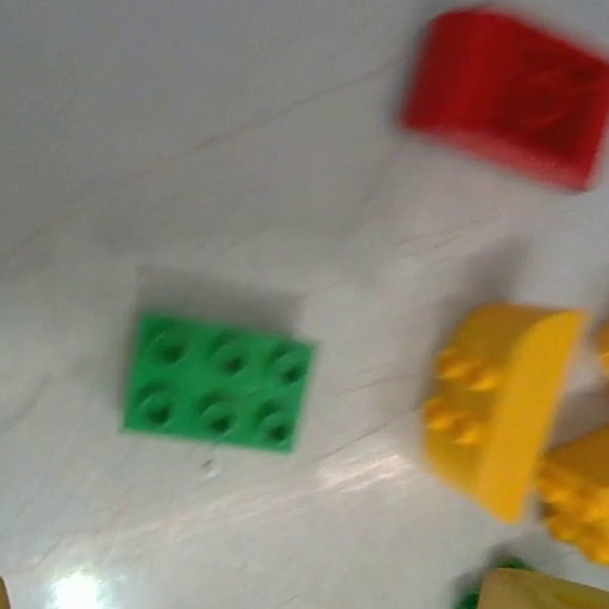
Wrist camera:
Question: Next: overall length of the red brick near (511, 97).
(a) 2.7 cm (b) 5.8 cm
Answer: b

